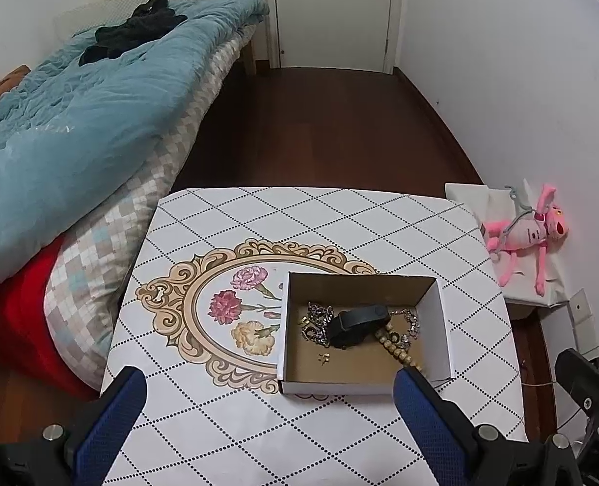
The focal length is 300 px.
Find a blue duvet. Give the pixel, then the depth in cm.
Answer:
[60,144], 36.1 cm

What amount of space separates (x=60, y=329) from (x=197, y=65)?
760 mm

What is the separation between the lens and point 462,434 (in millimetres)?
64

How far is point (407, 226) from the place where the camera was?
46.7cm

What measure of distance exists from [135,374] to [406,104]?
2042 mm

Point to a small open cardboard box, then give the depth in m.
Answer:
(440, 335), 0.296 m

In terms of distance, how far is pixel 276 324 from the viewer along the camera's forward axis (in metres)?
0.361

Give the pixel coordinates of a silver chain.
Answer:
(315, 320)

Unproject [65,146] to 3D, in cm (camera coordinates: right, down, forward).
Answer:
(-37.3, -17.5, 36.6)

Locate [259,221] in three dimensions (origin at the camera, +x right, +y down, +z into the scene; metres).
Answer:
(-0.061, -0.034, 0.463)

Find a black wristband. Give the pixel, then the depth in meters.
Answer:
(357, 323), 0.311 meters

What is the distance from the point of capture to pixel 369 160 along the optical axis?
1.305 meters

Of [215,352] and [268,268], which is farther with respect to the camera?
[268,268]

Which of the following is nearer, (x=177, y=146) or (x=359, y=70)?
(x=177, y=146)

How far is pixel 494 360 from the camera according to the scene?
330 millimetres

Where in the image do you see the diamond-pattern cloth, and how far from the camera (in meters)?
(266,453), 0.265 meters

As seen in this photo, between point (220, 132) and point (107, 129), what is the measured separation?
3.498 ft

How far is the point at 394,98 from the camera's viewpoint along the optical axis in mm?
1766

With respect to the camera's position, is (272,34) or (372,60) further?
(372,60)

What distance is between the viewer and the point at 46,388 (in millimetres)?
628

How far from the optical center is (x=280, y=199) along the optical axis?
0.493 meters

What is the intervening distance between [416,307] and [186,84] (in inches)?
27.27
